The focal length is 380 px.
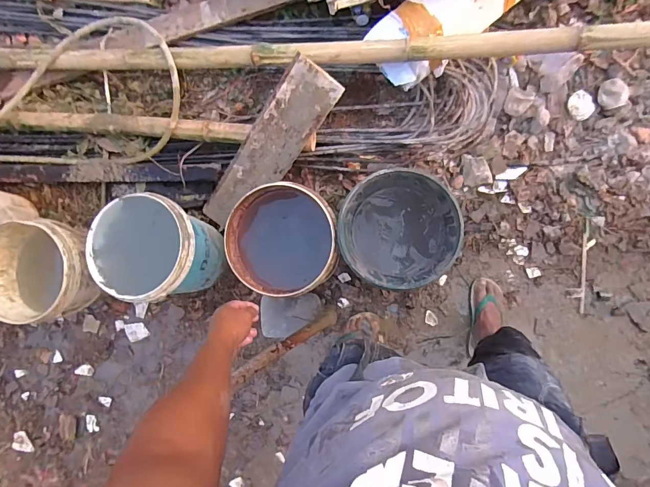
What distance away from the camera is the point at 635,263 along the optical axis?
3.913 ft

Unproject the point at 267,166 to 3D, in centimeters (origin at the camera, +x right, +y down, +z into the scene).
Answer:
(-18.9, -25.0, 125.1)

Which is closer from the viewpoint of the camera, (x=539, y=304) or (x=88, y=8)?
(x=539, y=304)

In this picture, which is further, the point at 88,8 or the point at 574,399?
the point at 88,8

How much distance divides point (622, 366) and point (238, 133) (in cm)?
141.4

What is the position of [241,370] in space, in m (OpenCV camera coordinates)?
(-0.178, 0.271, 0.818)

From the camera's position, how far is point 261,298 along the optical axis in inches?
53.10

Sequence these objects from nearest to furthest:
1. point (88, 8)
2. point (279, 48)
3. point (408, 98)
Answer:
point (279, 48), point (408, 98), point (88, 8)

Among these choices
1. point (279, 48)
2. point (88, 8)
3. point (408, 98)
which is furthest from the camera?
point (88, 8)

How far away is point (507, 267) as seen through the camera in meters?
1.255

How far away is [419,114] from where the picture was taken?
1.289 m

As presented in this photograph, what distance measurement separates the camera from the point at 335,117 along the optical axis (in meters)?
1.328

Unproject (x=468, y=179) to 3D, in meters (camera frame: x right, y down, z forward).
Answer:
(0.475, -0.213, 1.268)

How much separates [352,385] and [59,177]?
60.85 inches

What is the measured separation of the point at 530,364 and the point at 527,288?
0.706 metres

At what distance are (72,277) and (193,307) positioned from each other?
398 mm

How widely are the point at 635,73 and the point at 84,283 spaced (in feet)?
6.026

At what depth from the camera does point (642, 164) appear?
1.184 meters

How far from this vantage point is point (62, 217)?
1.505 m

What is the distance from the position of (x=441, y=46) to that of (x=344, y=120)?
1.328ft

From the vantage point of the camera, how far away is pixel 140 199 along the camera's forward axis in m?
1.163

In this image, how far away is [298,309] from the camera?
134.5cm
